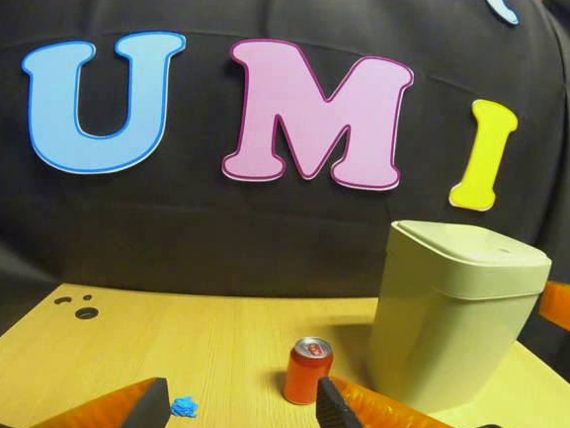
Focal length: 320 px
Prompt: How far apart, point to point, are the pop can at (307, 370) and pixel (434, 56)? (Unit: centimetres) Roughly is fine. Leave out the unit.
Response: 74

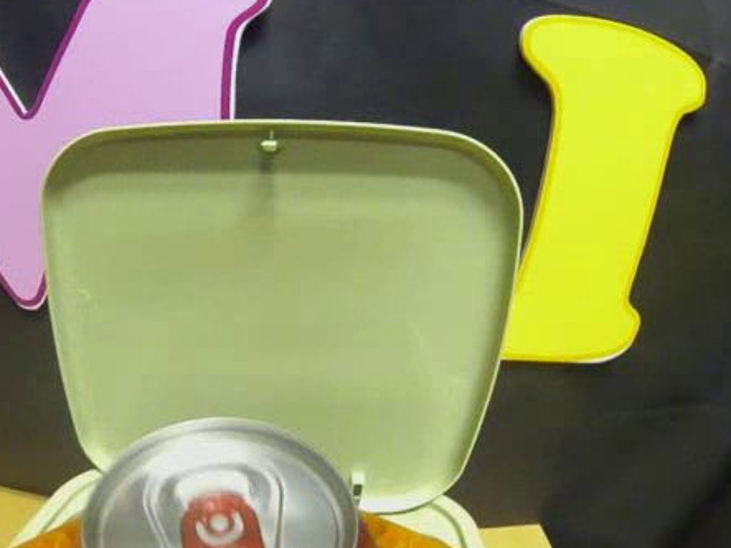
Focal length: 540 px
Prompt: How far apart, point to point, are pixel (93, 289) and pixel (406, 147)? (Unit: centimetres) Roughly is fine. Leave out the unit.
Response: 14

